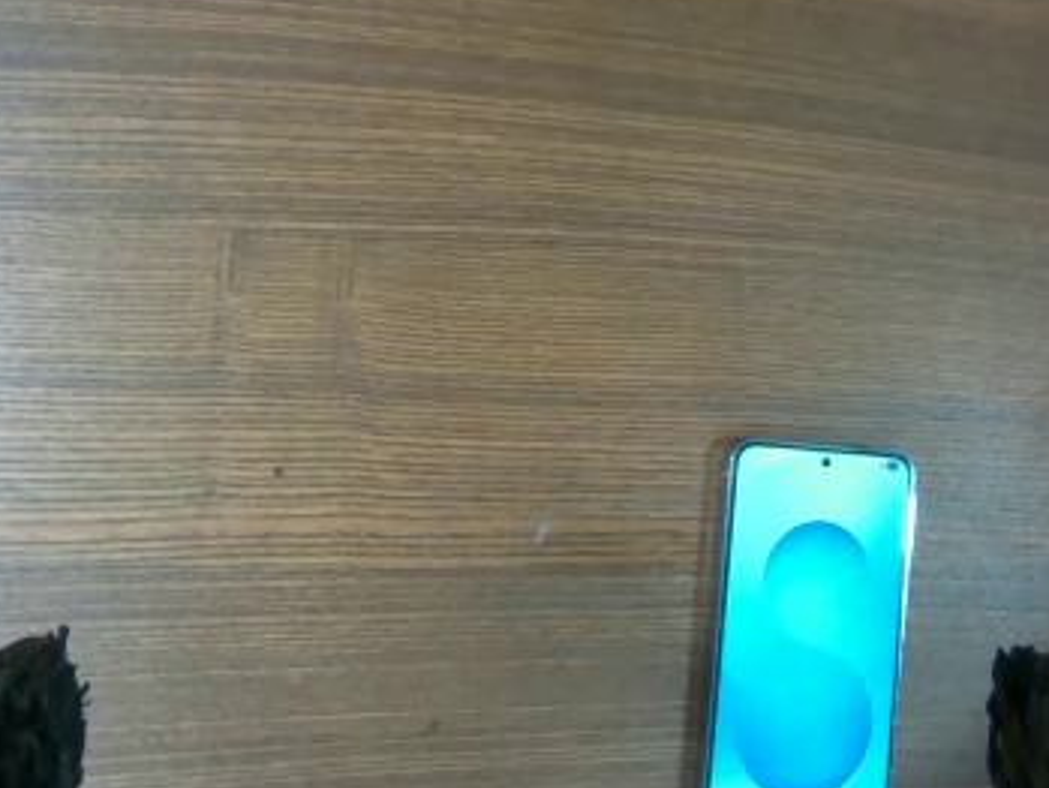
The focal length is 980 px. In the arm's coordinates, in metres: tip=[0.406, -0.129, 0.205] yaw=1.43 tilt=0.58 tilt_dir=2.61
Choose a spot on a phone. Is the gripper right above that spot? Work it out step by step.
Phone: at (816, 542)
Spot straight below the gripper: (382, 512)
Offset right in the image: about 0.147 m
Offset up in the image: about -0.011 m
Image right, in the arm's axes = (cos(yaw), sin(yaw)) = (cos(1.43), sin(1.43)) = (0.140, 0.990)
Image up, in the arm's axes = (-sin(yaw), cos(yaw)) = (-0.990, 0.140)
Move = offset right * image right + offset up * image up = 0.147 * (0.140, 0.990) + (-0.011) * (-0.990, 0.140) = (0.031, 0.144) m
Target = tip + move = (0.406, -0.129) + (0.031, 0.144) = (0.437, 0.015) m
Distance to move = sqrt(0.031^2 + 0.144^2) = 0.147 m
Lined up (within 0.02 m)? 0.147 >= 0.02, so no
